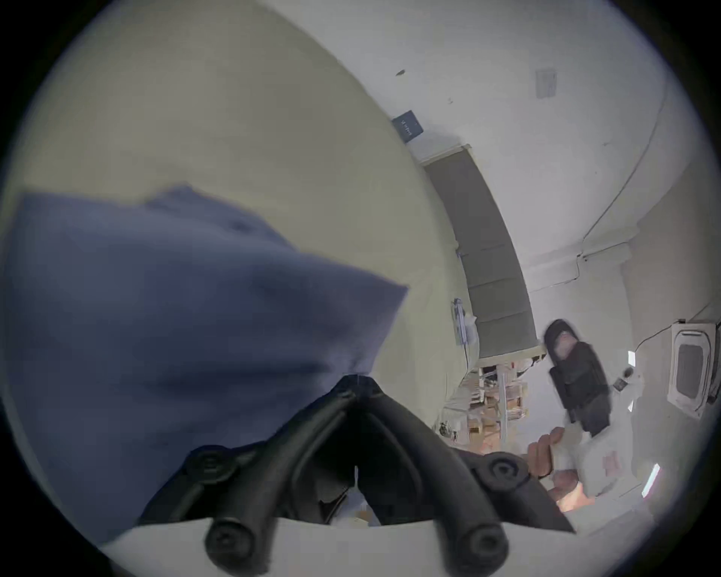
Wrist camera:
From the camera, how far is pixel <487, 248>? Use cm. Roughly is fine.
86 centimetres
From the camera, how far is pixel <511, 313>? Use cm. Roughly is fine.
77 centimetres
From the camera, how far is pixel <489, 286>? Use cm. Roughly is fine.
84 centimetres
